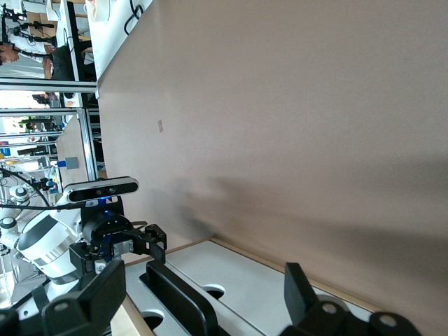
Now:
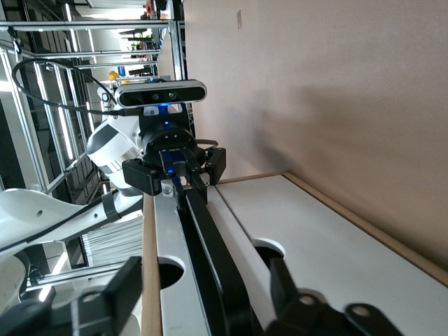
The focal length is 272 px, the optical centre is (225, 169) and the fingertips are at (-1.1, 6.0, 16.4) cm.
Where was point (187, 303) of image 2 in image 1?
[175, 332]
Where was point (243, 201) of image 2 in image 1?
[186, 263]
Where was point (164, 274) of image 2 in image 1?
[149, 323]
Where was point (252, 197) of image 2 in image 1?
[193, 260]
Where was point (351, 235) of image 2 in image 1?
[262, 271]
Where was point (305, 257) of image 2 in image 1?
[237, 290]
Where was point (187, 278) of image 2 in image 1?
[169, 319]
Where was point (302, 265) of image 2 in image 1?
[236, 294]
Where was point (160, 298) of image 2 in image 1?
[154, 333]
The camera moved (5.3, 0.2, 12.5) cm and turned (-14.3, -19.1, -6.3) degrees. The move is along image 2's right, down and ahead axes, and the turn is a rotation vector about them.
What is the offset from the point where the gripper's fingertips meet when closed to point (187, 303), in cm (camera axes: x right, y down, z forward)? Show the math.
In image 1: (175, 332)
Lens distortion: small
Without the rotation = (175, 332) rotated by (14.3, 19.1, 6.3) degrees = (255, 248)
Disparity in x = 255 - 187 = 68 px
Pixels from centre = 255 - 225 = 30 px
Depth = (focal length * move right - pixels from centre * move ahead) / disparity = (272 * 5.3 - 30 * 12.5) / 68 = (1441.6 - 375) / 68 = 1066.6 / 68 = 15.7 cm
Right of the camera = (x - centre x) * depth / focal length = (187 - 225) * 15.7 / 272 = -2.2 cm
Down from the camera = (y - centre y) * depth / focal length = (303 - 169) * 15.7 / 272 = 7.7 cm
Offset = (right, down, depth) - fingertips = (-2.2, 7.7, 15.7) - (-1.1, 6.0, 16.4) = (-1.1, 1.7, -0.7) cm
Between the fingers? maybe
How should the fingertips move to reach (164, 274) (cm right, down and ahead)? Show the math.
In image 1: (149, 323)
Lens distortion: small
Without the rotation = (149, 323) rotated by (14.3, 19.1, 6.3) degrees = (234, 235)
Disparity in x = 234 - 164 = 70 px
Pixels from centre = 234 - 225 = 9 px
Depth = (focal length * move right - pixels from centre * move ahead) / disparity = (272 * 5.3 - 9 * 12.5) / 70 = (1441.6 - 112.5) / 70 = 1329.1 / 70 = 19.0 cm
Right of the camera = (x - centre x) * depth / focal length = (164 - 225) * 19.0 / 272 = -4.3 cm
Down from the camera = (y - centre y) * depth / focal length = (274 - 169) * 19.0 / 272 = 7.3 cm
Offset = (right, down, depth) - fingertips = (-4.3, 7.3, 19.0) - (-1.1, 6.0, 16.4) = (-3.2, 1.3, 2.6) cm
Between the fingers? no
